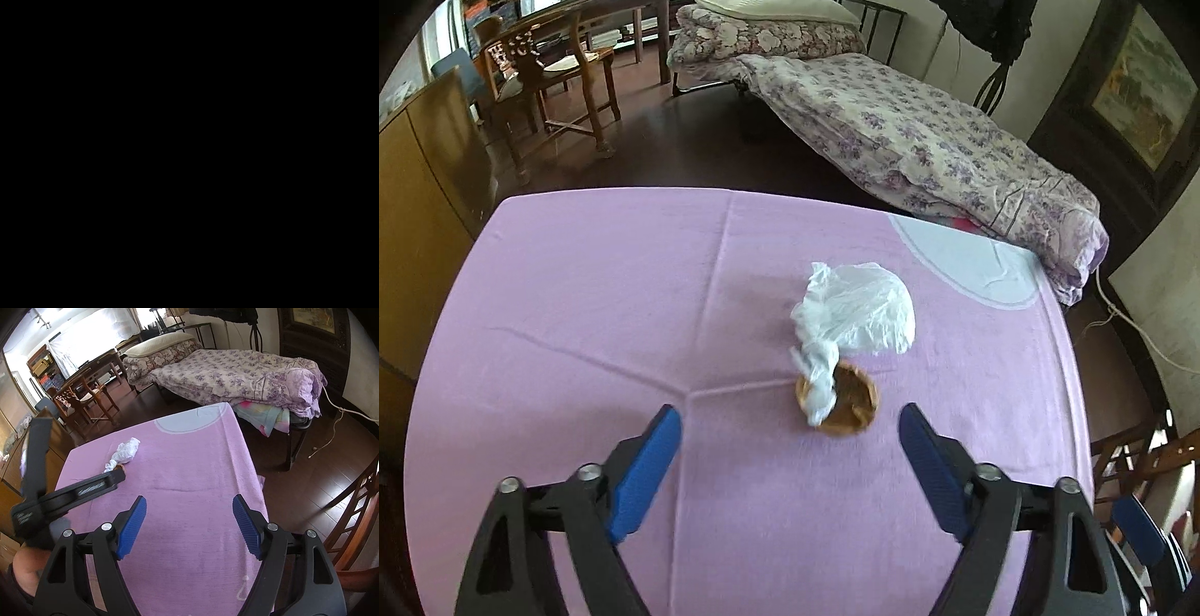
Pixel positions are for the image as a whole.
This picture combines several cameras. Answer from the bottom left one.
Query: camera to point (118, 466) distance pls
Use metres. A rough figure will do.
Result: about 0.22 m
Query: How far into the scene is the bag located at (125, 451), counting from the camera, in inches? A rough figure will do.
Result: about 9 in
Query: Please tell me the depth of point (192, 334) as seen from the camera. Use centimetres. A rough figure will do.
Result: about 123 cm
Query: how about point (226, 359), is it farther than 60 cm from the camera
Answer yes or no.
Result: yes
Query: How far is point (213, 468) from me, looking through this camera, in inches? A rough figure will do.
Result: about 8 in
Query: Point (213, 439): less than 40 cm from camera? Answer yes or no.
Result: yes
